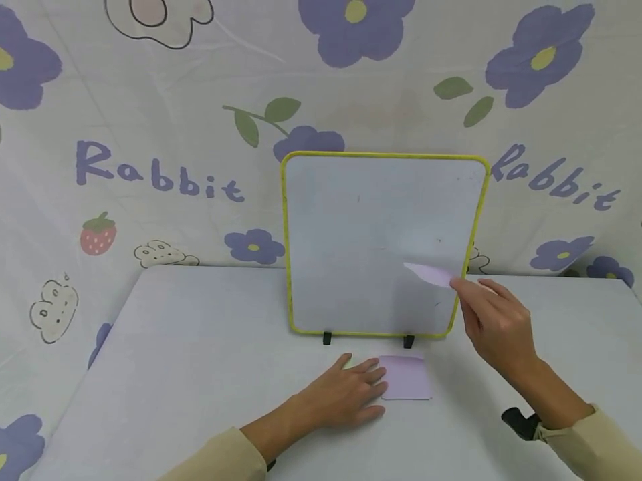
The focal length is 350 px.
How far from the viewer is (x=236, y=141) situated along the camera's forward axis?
504mm

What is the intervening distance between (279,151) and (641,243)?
718 mm

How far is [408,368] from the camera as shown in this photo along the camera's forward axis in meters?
0.580

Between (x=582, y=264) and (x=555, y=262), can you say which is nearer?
(x=555, y=262)

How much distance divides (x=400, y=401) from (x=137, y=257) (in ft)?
1.910

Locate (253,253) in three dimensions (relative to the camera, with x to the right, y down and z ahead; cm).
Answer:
(-13.8, 3.0, 72.4)

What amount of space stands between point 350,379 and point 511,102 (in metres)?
0.467

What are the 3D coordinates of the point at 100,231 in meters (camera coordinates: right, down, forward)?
(-0.385, -0.018, 0.634)

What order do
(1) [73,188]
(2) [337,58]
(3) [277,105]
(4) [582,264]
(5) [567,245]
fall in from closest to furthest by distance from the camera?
(2) [337,58]
(3) [277,105]
(1) [73,188]
(5) [567,245]
(4) [582,264]

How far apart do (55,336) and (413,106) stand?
24.44 inches

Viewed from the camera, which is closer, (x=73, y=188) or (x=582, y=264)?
(x=73, y=188)

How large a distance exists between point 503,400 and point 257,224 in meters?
0.517

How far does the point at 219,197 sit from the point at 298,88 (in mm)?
258

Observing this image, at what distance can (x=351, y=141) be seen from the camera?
478 millimetres

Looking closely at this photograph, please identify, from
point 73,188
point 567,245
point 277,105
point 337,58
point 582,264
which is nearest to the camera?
point 337,58

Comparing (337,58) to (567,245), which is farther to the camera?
(567,245)

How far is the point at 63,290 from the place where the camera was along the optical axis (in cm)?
54.3

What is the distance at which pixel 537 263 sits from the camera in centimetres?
69.3

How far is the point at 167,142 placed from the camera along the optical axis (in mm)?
514

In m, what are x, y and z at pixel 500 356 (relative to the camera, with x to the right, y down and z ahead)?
(0.208, 0.149, 0.393)

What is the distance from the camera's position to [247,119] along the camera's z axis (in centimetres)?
47.2

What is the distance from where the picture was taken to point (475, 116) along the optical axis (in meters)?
0.445

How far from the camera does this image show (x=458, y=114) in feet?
1.456
